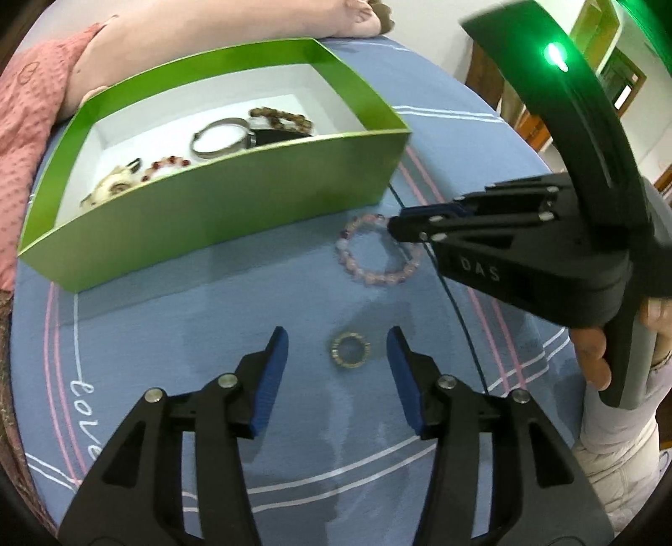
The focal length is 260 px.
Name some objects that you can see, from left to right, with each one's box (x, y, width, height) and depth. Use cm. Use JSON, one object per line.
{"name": "green box", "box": [19, 39, 391, 253], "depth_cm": 13.4}
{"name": "small beaded ring", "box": [141, 155, 50, 28], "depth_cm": 18.6}
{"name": "black wristwatch", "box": [190, 118, 120, 42], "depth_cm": 17.0}
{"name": "brown beaded bracelet", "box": [249, 107, 64, 27], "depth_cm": 21.8}
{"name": "small beaded ring", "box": [331, 332, 40, 37], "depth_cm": 14.6}

